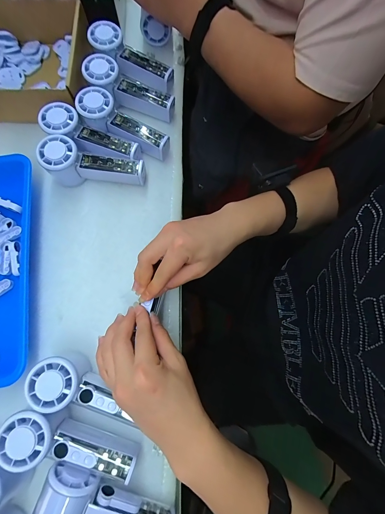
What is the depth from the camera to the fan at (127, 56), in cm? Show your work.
Opposite edges: (90, 25), (171, 89)
Physical span parallel to the image plane ≈ 18.4 cm
Span in the image = sqrt((171 - 90)^2 + (89 - 25)^2) = 103 px
Focal length ≈ 240 px
Distance = focal length * physical span / span in the image = 240 * 18.4 / 103 = 42.9 cm
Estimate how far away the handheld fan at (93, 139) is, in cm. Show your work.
Opposite edges: (40, 110), (138, 160)
Physical span parallel to the image plane ≈ 17.8 cm
Span in the image = sqrt((138 - 40)^2 + (160 - 110)^2) = 110 px
Distance = focal length * physical span / span in the image = 240 * 17.8 / 110 = 38.8 cm
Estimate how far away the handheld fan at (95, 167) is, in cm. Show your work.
Opposite edges: (36, 150), (144, 184)
Physical span parallel to the image plane ≈ 17.8 cm
Span in the image = sqrt((144 - 36)^2 + (184 - 150)^2) = 113 px
Distance = focal length * physical span / span in the image = 240 * 17.8 / 113 = 37.8 cm
